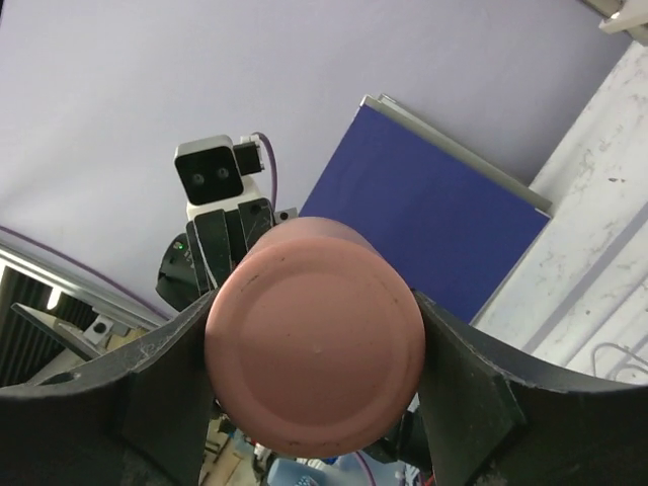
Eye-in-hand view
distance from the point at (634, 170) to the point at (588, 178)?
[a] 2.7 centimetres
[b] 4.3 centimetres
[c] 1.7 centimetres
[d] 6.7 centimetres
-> d
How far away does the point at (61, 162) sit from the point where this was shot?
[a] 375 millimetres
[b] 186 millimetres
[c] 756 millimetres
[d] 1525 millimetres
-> c
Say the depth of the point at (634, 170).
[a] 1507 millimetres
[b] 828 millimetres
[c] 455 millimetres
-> c
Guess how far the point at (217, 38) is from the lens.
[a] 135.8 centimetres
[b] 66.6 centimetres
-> b
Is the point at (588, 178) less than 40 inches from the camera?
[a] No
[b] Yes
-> b
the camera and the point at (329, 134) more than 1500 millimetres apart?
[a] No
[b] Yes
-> a
